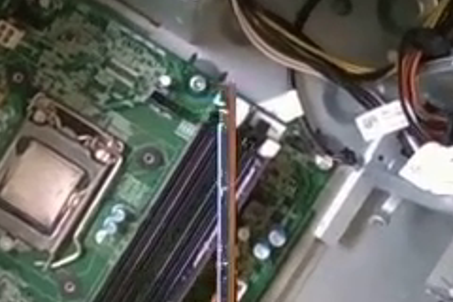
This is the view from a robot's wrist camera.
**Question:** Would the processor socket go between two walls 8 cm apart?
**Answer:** Yes

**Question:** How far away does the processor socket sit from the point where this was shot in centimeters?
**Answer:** Its depth is about 36.4 cm.

